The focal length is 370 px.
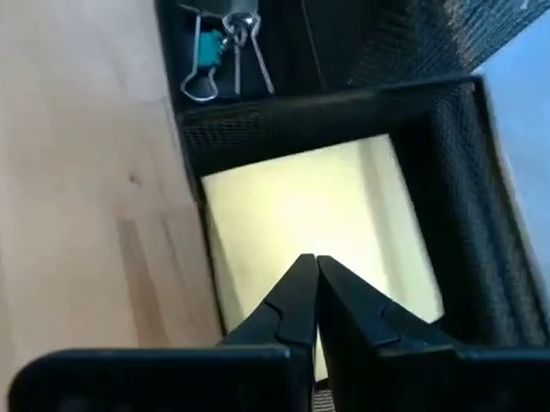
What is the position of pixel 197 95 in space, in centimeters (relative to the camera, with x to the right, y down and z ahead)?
(-3.3, -4.8, 16.2)

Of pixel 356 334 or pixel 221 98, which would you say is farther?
pixel 221 98

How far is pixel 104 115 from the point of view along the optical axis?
0.158 meters

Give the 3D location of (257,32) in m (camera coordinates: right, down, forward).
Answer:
(-0.008, -0.079, 0.169)

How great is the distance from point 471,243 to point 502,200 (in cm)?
2.6

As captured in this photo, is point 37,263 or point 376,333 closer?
point 376,333

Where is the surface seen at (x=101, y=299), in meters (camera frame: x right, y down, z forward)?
(-0.068, 0.037, 0.147)

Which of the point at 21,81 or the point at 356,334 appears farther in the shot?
the point at 21,81

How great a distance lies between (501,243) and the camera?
0.160 meters

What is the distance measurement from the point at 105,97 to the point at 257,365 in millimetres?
155

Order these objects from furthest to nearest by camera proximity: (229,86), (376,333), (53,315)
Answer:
(229,86) > (53,315) > (376,333)

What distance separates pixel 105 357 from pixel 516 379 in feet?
0.127

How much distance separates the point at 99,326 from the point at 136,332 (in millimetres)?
14

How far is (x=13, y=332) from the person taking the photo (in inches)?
5.57

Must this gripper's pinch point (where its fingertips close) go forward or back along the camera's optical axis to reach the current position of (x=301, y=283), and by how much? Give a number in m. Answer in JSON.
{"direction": "back", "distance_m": 0.025}

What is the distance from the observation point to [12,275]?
14.4 cm

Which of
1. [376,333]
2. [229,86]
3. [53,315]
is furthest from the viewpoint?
[229,86]

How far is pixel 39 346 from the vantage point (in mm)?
142

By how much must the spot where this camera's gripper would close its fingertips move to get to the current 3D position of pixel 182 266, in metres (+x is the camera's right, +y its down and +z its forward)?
(-0.051, 0.006, 0.044)

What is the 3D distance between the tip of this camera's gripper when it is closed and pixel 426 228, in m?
0.078

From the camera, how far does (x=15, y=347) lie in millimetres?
141

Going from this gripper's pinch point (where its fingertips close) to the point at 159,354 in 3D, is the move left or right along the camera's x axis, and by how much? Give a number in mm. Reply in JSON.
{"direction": "left", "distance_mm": 24}

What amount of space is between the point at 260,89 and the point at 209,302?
0.094m

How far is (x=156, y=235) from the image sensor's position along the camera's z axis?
0.153 meters

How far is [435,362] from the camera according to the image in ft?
0.131

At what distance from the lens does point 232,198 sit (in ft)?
0.489

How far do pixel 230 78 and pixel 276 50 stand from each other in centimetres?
2.4
